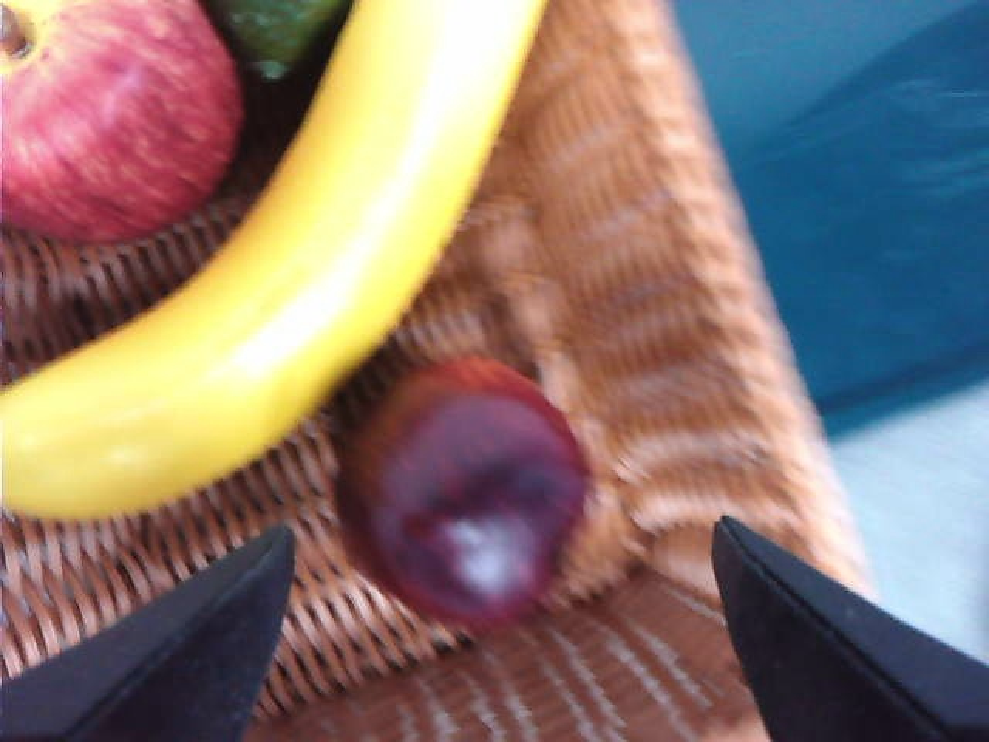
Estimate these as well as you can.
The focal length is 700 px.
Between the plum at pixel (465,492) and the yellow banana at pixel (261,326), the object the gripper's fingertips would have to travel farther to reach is the yellow banana.
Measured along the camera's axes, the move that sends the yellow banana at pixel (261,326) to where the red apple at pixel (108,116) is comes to 0.02 m to the left, 0.04 m up and 0.02 m back.
